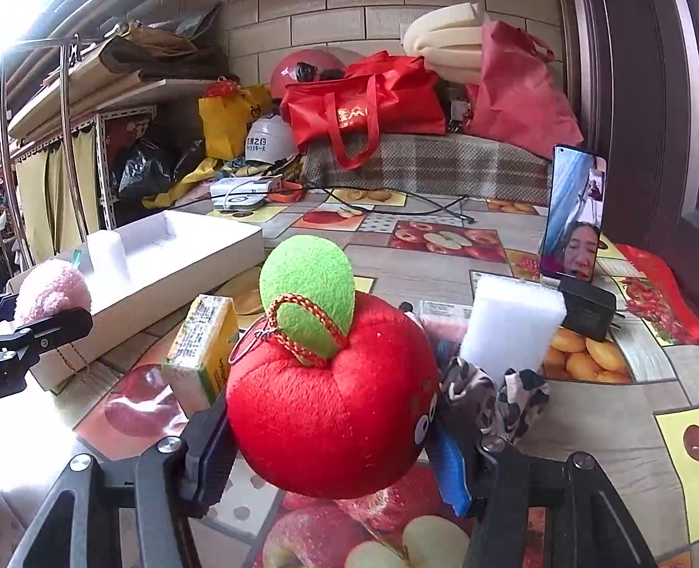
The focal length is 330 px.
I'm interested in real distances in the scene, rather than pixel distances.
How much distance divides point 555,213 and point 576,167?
0.210 ft

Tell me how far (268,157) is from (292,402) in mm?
955

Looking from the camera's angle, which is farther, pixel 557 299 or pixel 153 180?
pixel 153 180

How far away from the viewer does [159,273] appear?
1.197 ft

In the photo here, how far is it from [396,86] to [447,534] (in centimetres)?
79.0

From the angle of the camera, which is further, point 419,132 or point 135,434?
point 419,132

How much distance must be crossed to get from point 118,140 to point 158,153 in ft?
0.700

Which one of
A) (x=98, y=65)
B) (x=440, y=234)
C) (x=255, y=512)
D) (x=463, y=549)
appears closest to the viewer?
(x=463, y=549)

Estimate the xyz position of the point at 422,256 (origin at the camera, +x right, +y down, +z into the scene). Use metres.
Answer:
(0.090, -0.035, 0.400)

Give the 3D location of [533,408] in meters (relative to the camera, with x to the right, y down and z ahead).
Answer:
(0.099, 0.065, 0.146)

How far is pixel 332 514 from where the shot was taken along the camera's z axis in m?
0.134

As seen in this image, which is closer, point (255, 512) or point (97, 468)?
point (97, 468)

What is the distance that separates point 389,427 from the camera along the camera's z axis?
7.6 cm

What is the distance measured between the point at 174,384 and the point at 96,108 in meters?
1.155

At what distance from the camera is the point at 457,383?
0.146 m

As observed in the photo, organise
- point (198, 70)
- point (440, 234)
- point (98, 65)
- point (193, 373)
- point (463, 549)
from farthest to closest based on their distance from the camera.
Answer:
point (198, 70), point (98, 65), point (440, 234), point (193, 373), point (463, 549)

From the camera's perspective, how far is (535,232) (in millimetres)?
472

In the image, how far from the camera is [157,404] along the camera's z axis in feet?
0.629

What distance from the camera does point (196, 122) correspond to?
3.678 ft

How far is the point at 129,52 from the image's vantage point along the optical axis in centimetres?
59.6

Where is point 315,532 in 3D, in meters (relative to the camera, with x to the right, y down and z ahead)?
(-0.015, 0.120, 0.125)

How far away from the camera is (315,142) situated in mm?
784

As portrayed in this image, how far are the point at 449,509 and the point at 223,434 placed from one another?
0.412 ft
